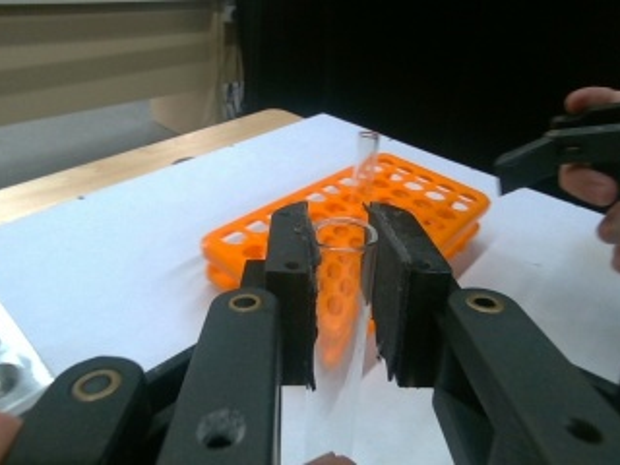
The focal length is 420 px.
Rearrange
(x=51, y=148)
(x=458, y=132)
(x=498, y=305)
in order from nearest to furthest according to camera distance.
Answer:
(x=498, y=305), (x=458, y=132), (x=51, y=148)

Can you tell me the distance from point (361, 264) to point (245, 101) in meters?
1.573

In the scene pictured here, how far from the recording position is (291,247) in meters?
0.089

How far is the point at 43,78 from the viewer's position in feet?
4.463

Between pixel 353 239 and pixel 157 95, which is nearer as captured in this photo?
pixel 353 239

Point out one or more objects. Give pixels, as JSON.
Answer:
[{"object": "clear glass test tube", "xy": [341, 320]}]

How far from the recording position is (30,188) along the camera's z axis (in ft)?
1.456

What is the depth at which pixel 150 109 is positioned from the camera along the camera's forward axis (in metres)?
2.308

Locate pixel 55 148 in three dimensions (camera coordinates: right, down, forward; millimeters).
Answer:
(-1194, -395, 1920)

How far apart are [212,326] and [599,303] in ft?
1.285

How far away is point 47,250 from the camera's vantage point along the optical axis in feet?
1.106

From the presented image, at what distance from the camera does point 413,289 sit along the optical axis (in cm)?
8.0

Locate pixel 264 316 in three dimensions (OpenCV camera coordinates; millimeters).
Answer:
(-8, 14, 70)

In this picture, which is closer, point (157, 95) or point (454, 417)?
point (454, 417)

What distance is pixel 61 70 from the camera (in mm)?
1390

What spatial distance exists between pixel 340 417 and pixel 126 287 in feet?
0.848

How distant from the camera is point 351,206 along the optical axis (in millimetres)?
350

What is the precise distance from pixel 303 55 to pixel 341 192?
47.65 inches
